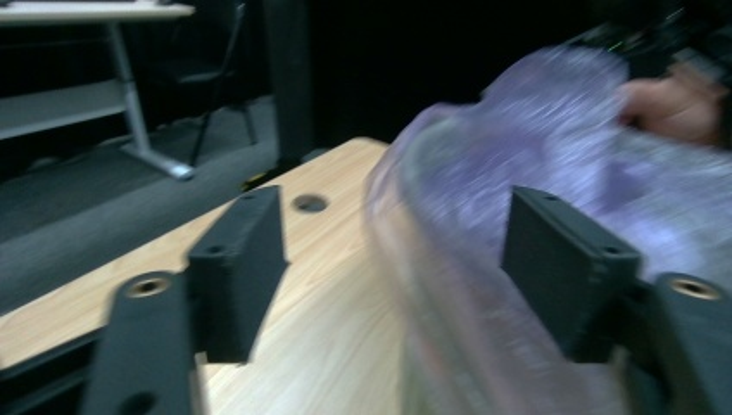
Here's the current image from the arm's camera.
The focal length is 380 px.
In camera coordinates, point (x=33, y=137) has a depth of 1.738 metres.
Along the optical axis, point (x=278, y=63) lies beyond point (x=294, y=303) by 1.120 metres.
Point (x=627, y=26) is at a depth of 0.274 metres.
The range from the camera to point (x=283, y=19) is 1.401 metres.
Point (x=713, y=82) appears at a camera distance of 0.252 metres.
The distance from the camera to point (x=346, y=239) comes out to 0.459 metres.
